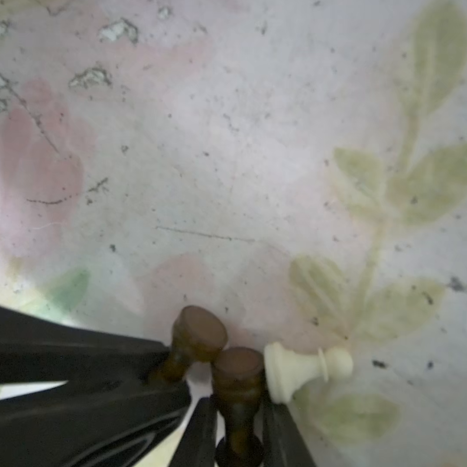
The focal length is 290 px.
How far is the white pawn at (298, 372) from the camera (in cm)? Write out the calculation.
Actual size ≈ 2.6 cm
Edge pixels: (265, 372), (352, 372)
Apparent size = 352 − 265 = 87 px
Depth = focal length × actual size ÷ apparent size = 290 × 2.6 ÷ 87 = 8.7 cm
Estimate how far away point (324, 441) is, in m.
0.092
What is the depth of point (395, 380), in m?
0.083
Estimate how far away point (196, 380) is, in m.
0.107
